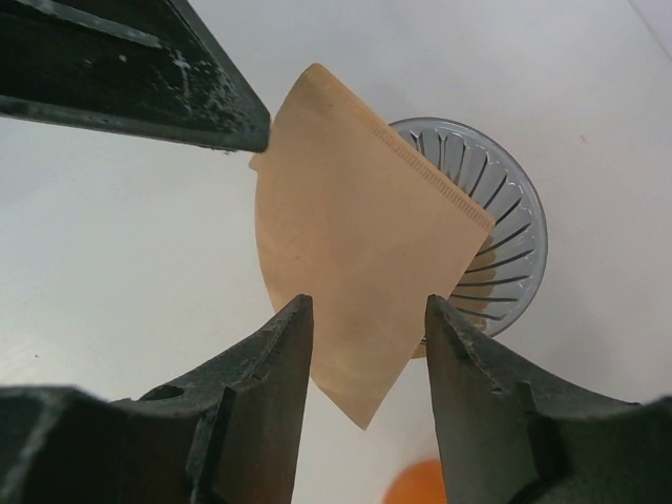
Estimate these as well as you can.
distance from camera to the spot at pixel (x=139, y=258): 33.7 cm
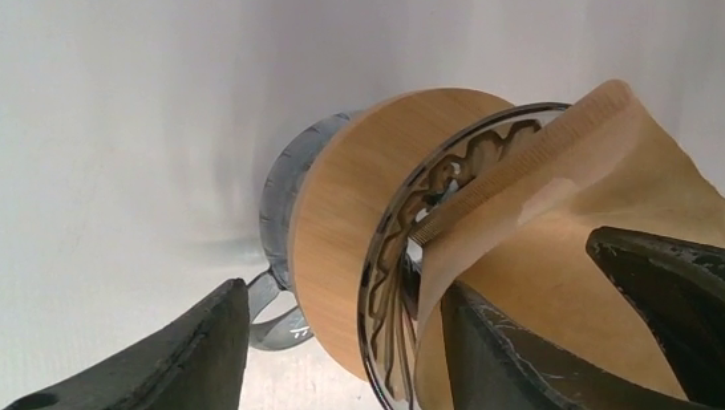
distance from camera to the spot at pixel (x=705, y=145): 39.2 cm
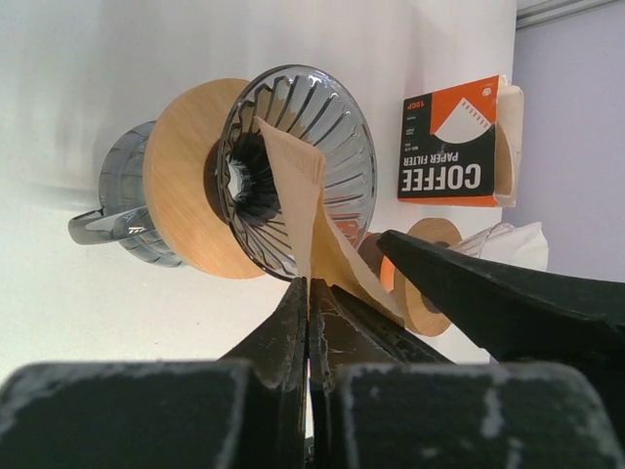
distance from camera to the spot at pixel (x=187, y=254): 23.0 cm
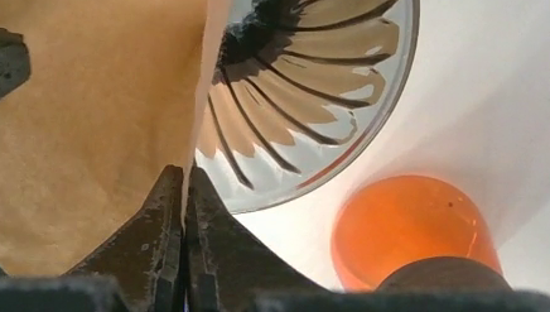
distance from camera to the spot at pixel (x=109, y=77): 12.9 cm
